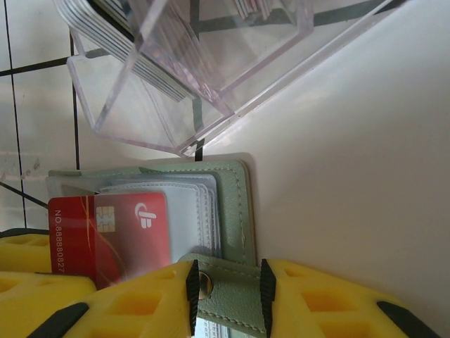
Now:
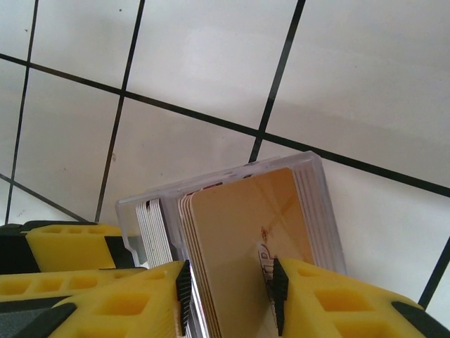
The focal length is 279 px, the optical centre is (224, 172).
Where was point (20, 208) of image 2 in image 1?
[21, 96]
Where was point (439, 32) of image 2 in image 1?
out of view
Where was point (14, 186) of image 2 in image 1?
[13, 75]
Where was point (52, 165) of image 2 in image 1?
[30, 19]
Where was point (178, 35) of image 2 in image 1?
out of view
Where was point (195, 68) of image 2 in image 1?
out of view
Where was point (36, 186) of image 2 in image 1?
[25, 58]
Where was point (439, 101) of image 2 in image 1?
out of view
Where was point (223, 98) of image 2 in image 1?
out of view
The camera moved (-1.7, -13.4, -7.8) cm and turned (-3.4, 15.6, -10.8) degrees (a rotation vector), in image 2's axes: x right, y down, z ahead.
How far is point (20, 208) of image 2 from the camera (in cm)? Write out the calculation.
In image 1: (21, 96)
Lens distortion: small
Without the rotation = (21, 96) rotated by (3.4, -15.6, 10.8) degrees = (-108, -5)
Disparity in y = -5 − 208 = -213 px
Pixels from centre = -5 − 172 = -177 px
Depth = (focal length × move down − pixels from centre × move ahead) ÷ disparity = (279 × (-13.4) − (-177) × (-7.8)) ÷ (-213) = (-3738.6 − 1380.6) ÷ (-213) = -5119.2 ÷ (-213) = 24.0 cm
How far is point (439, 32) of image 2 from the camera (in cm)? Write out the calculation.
In image 1: out of view, so can't triangulate
Estimated depth ≈ 11.9 cm
